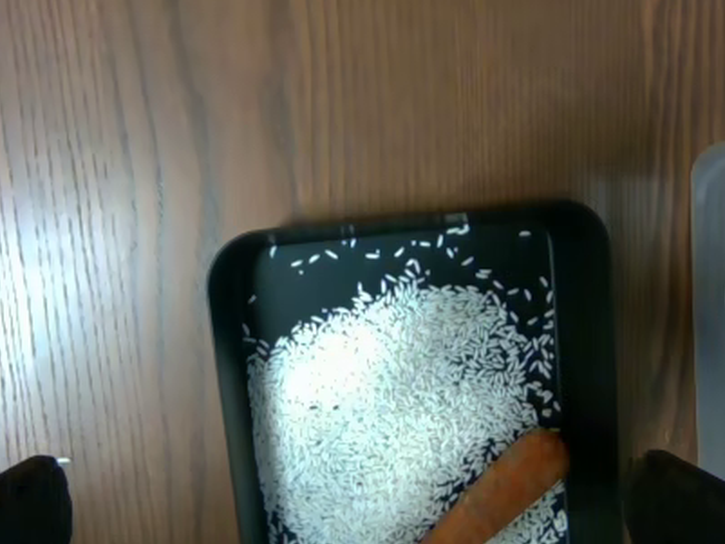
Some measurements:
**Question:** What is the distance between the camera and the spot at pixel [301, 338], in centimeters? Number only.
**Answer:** 30.2

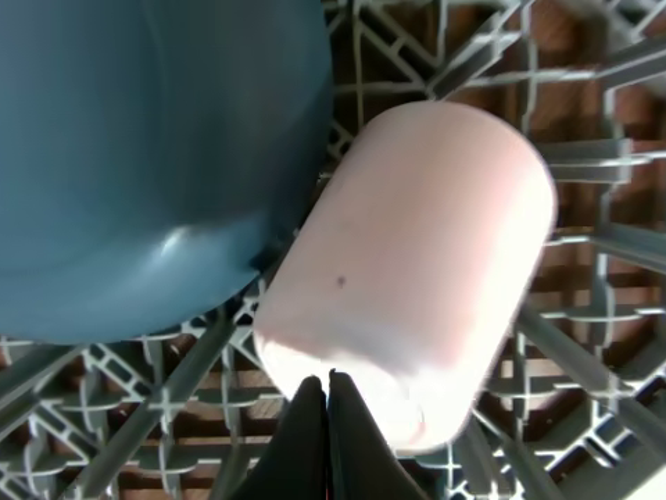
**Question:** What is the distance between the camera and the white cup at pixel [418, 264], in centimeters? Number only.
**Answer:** 11.2

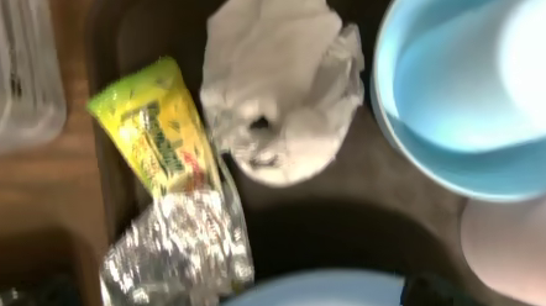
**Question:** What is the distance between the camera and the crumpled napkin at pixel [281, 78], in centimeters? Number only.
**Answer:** 20.2

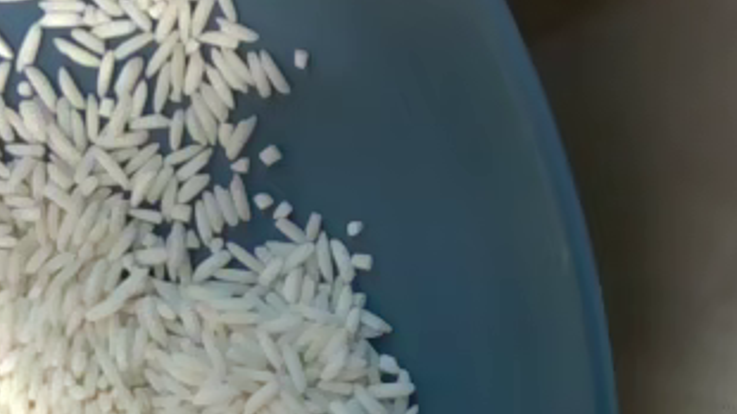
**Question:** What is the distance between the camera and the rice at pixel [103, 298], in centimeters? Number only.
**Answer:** 11.3

